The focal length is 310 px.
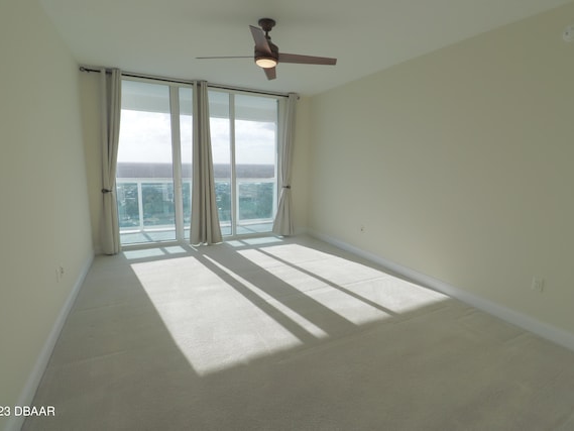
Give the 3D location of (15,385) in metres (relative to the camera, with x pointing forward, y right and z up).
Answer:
(1.63, -1.39, -0.87)

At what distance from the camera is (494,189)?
2728 millimetres

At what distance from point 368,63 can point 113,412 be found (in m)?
3.97

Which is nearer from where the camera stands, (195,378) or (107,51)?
(195,378)

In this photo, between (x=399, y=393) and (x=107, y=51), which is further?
(x=107, y=51)

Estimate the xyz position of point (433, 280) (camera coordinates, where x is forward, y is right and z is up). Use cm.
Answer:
(338, 163, -72)

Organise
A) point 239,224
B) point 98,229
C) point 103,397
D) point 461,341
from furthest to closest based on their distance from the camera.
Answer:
point 239,224, point 98,229, point 461,341, point 103,397

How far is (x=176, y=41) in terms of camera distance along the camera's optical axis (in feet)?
10.4

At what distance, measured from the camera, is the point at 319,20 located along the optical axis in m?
2.62

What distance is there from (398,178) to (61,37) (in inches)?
154

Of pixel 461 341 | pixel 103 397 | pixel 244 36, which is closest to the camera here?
pixel 103 397

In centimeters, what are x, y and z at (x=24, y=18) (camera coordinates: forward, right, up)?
(211, -174, 131)

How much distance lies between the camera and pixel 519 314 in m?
2.60

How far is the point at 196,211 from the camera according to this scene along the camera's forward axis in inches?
193

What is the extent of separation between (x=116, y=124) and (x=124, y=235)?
1687 mm

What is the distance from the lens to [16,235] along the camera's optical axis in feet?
5.88

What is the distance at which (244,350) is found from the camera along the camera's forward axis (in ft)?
7.41

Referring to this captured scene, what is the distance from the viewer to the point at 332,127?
16.3 ft

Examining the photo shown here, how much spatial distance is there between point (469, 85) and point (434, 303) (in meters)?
2.13

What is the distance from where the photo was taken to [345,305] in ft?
9.70

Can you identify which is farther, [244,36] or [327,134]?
[327,134]

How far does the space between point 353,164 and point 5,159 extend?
151 inches

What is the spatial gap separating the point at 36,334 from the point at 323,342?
6.25ft
